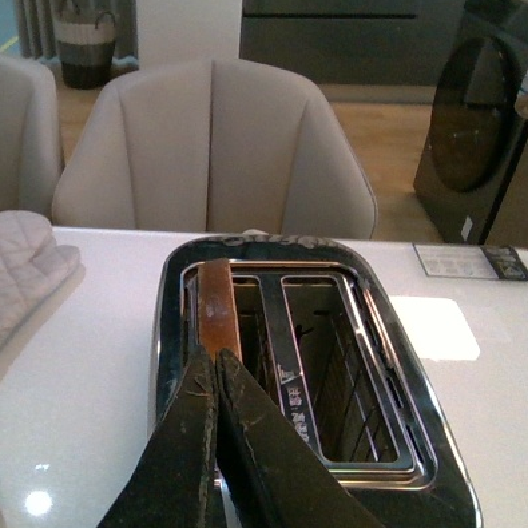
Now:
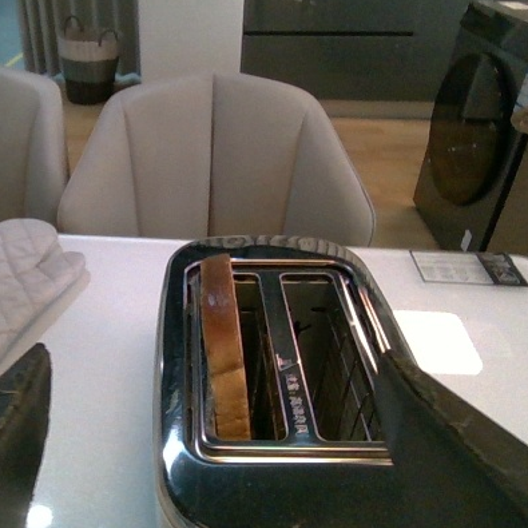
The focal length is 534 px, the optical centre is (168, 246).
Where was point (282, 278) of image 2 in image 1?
[284, 281]
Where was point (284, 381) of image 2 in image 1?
[285, 394]
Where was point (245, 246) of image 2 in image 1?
[244, 244]
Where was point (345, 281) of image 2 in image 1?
[349, 284]
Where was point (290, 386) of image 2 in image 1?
[292, 401]
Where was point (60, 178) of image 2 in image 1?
[55, 167]
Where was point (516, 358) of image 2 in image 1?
[521, 356]
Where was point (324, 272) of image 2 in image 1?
[327, 274]
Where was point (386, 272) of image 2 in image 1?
[389, 266]
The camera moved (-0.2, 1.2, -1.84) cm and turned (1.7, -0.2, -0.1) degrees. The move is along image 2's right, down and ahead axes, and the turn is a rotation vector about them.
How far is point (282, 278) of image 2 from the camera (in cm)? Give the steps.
Match in image 1: (284, 281)
Lens distortion: small
Corrected for the turn = (284, 281) rotated by (-1.7, 0.2, 0.1) degrees = (286, 297)
Parallax in y = 297 − 278 = 19 px
Pixels from centre = 297 − 246 = 51 px
Depth = (focal length × move down − pixels from centre × move ahead) ÷ parallax = (534 × 1.2 − 51 × (-1.84)) ÷ 19 = (640.8 − (-93.84)) ÷ 19 = 734.64 ÷ 19 = 38.7 cm
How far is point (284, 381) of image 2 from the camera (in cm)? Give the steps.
Match in image 1: (285, 394)
Lens distortion: small
Corrected for the turn = (285, 394) rotated by (-1.7, 0.2, 0.1) degrees = (288, 412)
Parallax in y = 412 − 381 = 31 px
Pixels from centre = 412 − 246 = 166 px
Depth = (focal length × move down − pixels from centre × move ahead) ÷ parallax = (534 × 1.2 − 166 × (-1.84)) ÷ 31 = (640.8 − (-305.44)) ÷ 31 = 946.24 ÷ 31 = 30.5 cm
